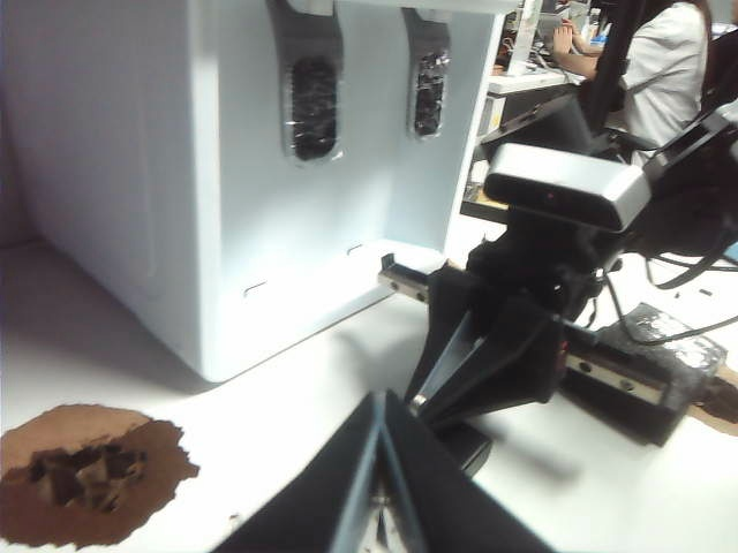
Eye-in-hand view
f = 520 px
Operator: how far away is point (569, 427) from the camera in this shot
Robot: That's 32.3 centimeters.
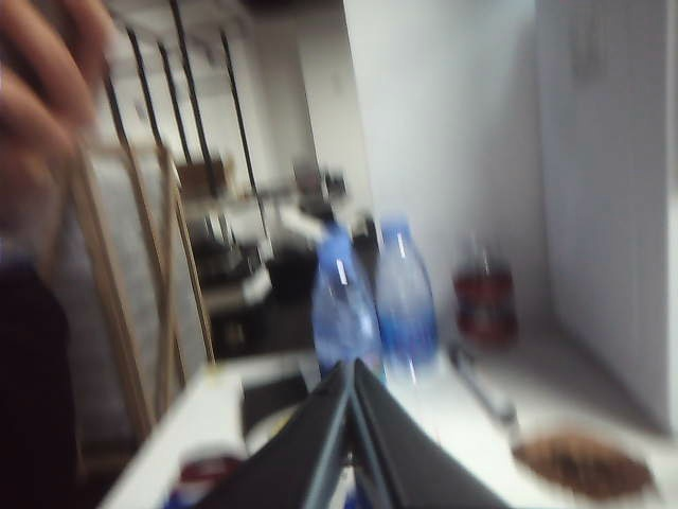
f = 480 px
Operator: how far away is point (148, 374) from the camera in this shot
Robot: That's 181.2 centimeters.
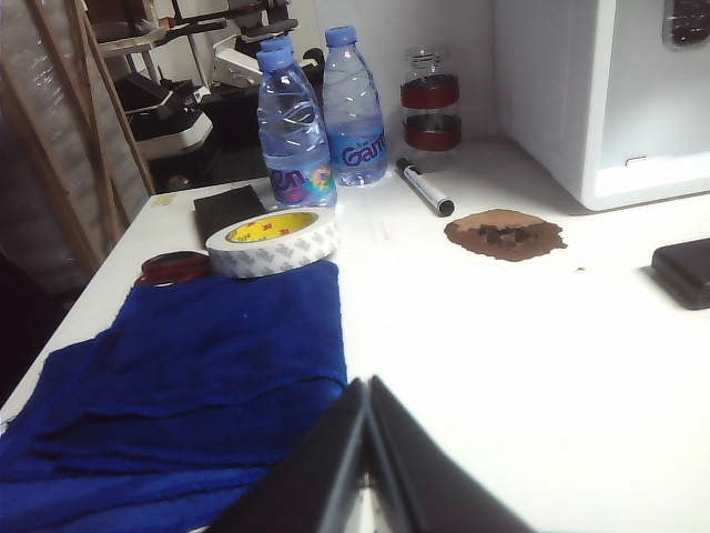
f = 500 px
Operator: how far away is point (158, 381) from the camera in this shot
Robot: That's 33.6 centimeters.
